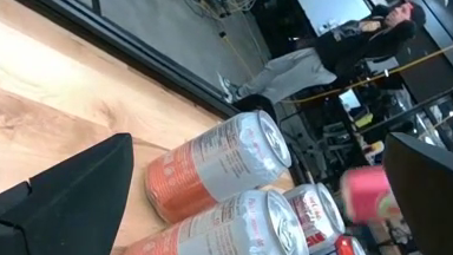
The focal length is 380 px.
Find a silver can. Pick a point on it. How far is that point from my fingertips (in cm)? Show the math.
Where the fingertips would meet: pixel (259, 151), depth ≈ 11.0 cm
Silver can: pixel (310, 198), depth ≈ 37.5 cm
Ahead = object depth − fingertip depth = 37.5 − 11.0 = 26.5 cm
Right of the fingertips ≈ 7.5 cm
Down from the fingertips ≈ 9.4 cm
Total distance = √(ahead² + right² + down²) = √(26.5² + 7.5² + 9.4²) = 29.1 cm
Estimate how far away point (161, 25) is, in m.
2.586
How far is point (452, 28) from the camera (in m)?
3.573
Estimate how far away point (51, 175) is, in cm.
7.7
